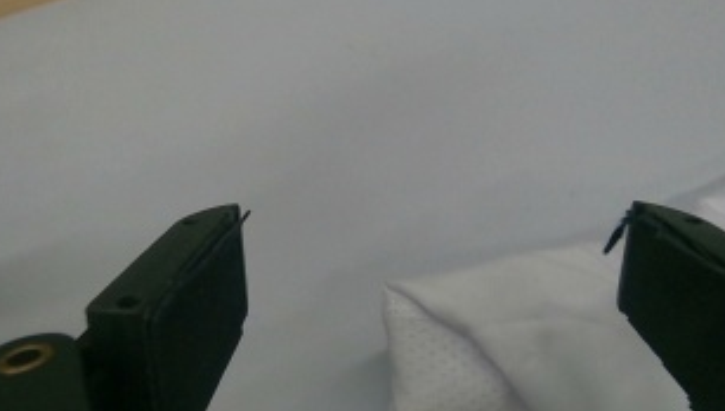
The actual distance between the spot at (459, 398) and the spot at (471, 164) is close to 0.09 metres.
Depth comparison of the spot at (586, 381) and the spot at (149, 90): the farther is the spot at (149, 90).
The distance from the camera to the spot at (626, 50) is 0.20 metres.
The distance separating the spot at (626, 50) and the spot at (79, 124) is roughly 0.22 metres.
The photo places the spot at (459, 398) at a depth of 0.11 metres.
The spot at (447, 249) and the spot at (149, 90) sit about 0.14 metres from each other.
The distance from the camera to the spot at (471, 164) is 0.18 metres.
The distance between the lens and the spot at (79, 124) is 0.20 metres.
